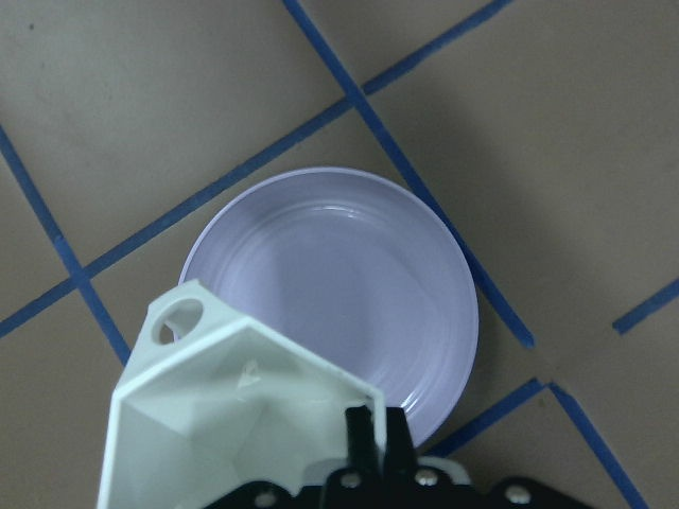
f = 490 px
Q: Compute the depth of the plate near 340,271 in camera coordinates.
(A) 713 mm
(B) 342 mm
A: B
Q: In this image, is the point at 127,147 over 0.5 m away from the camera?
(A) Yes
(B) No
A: B
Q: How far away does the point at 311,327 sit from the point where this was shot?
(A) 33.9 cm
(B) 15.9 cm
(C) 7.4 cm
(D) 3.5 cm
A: A
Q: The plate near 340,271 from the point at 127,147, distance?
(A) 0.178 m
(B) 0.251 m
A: A
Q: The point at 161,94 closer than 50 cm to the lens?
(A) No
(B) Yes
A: B
